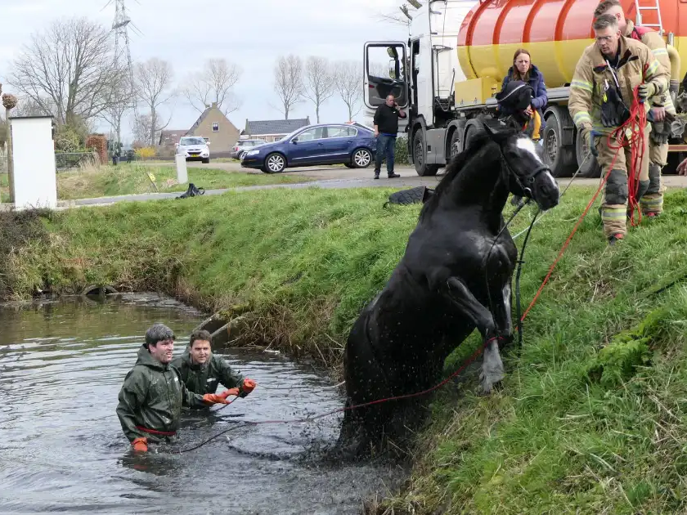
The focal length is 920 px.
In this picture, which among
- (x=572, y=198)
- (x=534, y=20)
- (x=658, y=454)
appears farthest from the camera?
(x=534, y=20)

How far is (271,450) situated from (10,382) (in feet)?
13.5

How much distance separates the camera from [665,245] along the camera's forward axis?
7.21 metres

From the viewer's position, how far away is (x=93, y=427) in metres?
8.96

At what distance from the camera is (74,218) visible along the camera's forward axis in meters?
18.7

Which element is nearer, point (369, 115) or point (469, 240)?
point (469, 240)

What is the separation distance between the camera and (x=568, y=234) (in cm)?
857

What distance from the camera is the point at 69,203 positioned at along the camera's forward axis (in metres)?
21.0

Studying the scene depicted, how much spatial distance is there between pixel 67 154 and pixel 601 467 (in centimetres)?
3970

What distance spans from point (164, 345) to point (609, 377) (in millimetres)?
3860

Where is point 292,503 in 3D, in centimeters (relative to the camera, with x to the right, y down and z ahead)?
(-37, 178, 671)

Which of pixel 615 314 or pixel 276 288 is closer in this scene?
pixel 615 314

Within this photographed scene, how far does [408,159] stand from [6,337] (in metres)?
22.9

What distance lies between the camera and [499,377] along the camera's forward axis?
20.7 feet

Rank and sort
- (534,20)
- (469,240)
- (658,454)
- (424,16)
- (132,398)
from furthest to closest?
(424,16) → (534,20) → (132,398) → (469,240) → (658,454)

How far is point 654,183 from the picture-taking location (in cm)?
833

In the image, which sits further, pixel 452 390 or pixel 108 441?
pixel 108 441

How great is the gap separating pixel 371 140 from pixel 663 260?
26.2 m

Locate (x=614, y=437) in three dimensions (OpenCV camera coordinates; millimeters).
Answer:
(1476, 983, 4962)

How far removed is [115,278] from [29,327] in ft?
10.2

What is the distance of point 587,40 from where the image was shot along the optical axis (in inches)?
645

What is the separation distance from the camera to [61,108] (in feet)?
226

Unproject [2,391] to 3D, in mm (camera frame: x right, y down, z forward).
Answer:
(-3765, 1477, 10380)
